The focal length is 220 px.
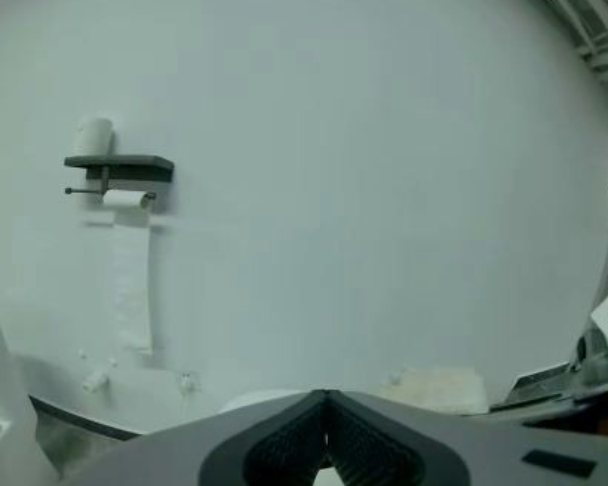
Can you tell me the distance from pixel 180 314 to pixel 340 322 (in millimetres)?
459

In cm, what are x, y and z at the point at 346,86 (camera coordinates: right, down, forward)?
(10.2, -41.6, 54.3)

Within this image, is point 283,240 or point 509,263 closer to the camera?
point 283,240

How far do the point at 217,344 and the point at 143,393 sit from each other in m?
0.380

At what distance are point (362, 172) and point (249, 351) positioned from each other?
0.588 metres

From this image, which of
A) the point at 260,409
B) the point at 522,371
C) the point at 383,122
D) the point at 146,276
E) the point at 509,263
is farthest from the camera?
the point at 522,371

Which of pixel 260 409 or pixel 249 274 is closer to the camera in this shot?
pixel 260 409

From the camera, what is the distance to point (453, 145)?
22.82 inches

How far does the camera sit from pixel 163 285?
55.5 cm

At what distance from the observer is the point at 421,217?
0.596m

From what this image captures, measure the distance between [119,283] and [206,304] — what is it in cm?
23.8

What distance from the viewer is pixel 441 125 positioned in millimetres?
571

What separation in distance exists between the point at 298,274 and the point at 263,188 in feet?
0.774

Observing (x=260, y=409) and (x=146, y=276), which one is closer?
(x=260, y=409)

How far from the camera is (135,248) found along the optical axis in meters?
0.487

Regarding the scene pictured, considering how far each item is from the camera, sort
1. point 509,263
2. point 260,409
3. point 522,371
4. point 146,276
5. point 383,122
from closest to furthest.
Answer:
1. point 260,409
2. point 146,276
3. point 383,122
4. point 509,263
5. point 522,371

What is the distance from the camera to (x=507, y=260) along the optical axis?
642 mm

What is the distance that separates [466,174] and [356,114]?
14.80 inches

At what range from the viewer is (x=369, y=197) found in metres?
0.578

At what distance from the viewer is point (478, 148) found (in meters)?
0.586

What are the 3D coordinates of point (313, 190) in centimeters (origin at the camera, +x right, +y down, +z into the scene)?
(2.3, -13.3, 56.5)

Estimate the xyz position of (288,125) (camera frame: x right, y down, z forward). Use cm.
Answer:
(-4.1, -29.4, 54.4)

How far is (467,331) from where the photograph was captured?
2.174ft
